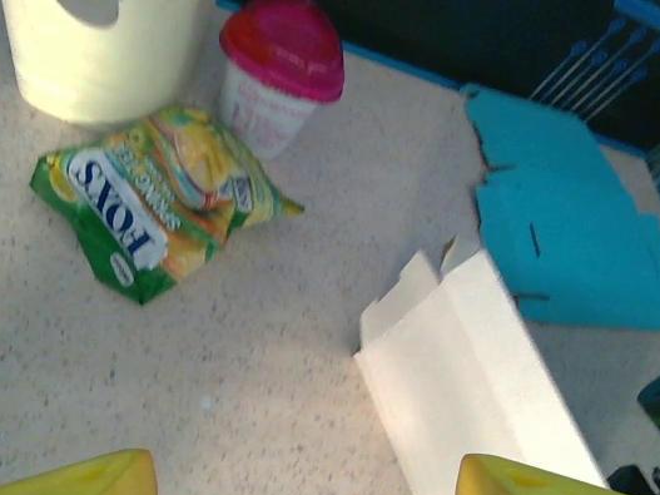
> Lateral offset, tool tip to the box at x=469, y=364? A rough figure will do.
right by 9 cm
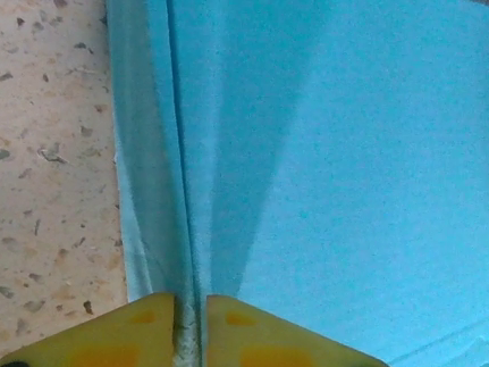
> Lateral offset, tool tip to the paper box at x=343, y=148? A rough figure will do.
right by 5 cm
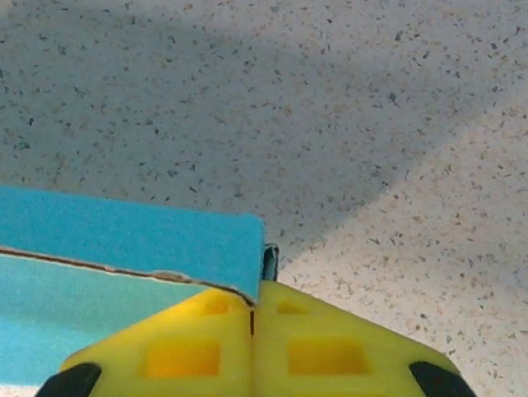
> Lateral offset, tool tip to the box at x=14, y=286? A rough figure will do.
left by 5 cm
